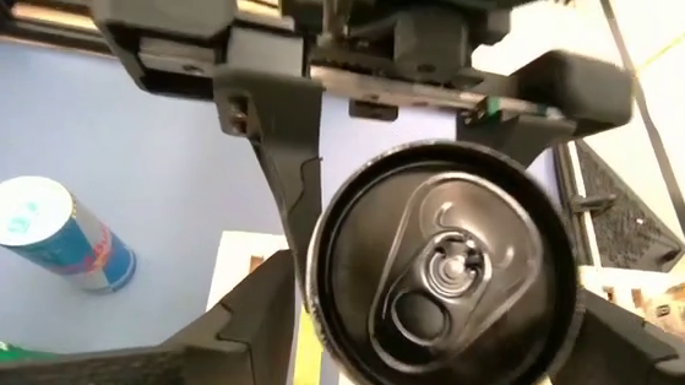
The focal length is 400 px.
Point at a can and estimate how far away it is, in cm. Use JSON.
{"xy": [50, 231], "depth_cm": 25.9}
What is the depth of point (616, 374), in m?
0.070
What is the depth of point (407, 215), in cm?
8.8
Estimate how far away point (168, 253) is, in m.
0.402
